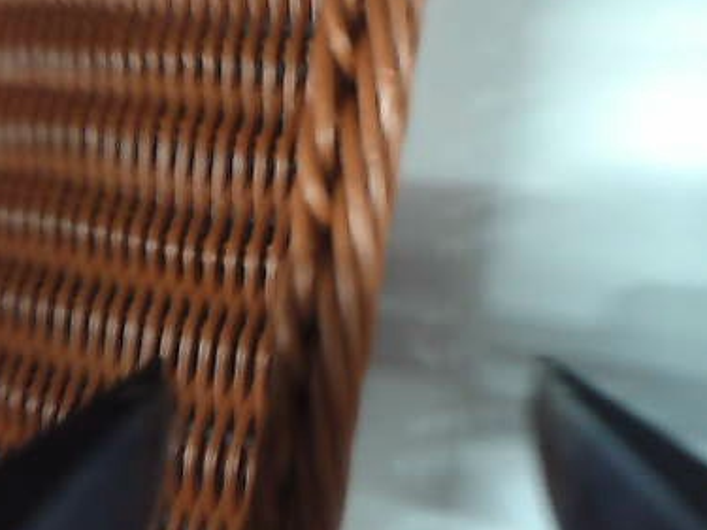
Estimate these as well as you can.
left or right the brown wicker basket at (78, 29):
left
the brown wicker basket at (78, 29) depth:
21.8cm
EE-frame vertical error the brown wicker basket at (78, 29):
up 3.8cm
